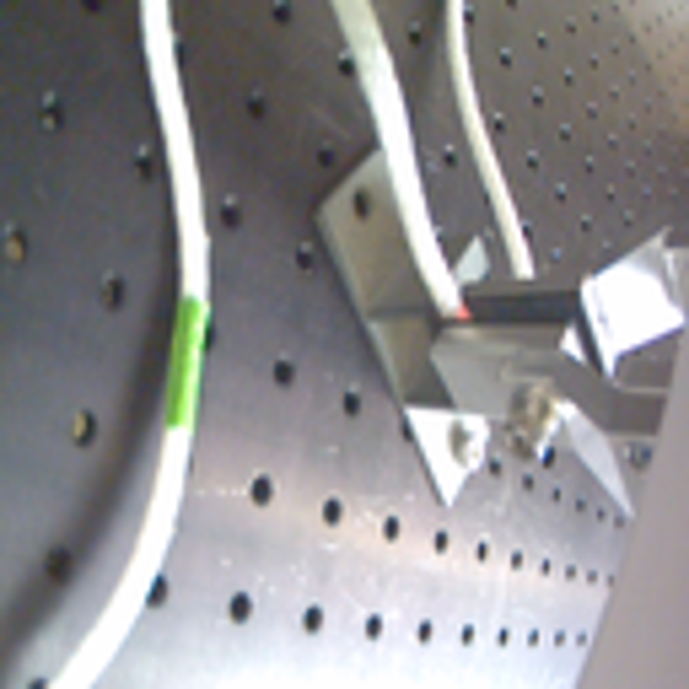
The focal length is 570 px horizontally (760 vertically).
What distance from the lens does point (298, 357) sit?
155 millimetres

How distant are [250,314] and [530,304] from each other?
0.071 m

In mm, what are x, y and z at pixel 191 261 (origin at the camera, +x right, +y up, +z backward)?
(-35, 15, -131)

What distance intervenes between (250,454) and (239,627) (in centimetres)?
3.5

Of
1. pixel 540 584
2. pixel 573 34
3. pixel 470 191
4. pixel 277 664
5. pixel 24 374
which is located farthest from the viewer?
pixel 573 34

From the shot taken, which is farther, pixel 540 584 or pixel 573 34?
pixel 573 34

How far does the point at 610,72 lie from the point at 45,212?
0.960 ft

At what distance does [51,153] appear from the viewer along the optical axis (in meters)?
0.115

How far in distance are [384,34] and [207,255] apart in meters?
0.087

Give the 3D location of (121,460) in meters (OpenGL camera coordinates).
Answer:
(-0.051, -0.020, -0.124)

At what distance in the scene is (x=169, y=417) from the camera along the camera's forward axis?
0.126 m

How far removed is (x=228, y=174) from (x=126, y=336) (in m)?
0.041

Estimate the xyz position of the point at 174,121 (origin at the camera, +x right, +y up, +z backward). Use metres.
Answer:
(-0.040, 0.040, -0.129)

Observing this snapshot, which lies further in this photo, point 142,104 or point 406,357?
point 406,357

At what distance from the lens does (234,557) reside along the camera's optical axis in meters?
0.142

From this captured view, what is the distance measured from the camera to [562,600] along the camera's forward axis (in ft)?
0.789

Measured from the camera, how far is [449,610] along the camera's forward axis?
0.192 metres

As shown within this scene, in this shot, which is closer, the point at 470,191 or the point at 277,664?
the point at 277,664

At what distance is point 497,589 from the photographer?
0.686 ft

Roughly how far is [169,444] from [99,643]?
0.038 meters

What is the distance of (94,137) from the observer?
0.396 ft

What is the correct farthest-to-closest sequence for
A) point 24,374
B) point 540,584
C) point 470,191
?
point 540,584 > point 470,191 > point 24,374

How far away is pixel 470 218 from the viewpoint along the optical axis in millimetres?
201
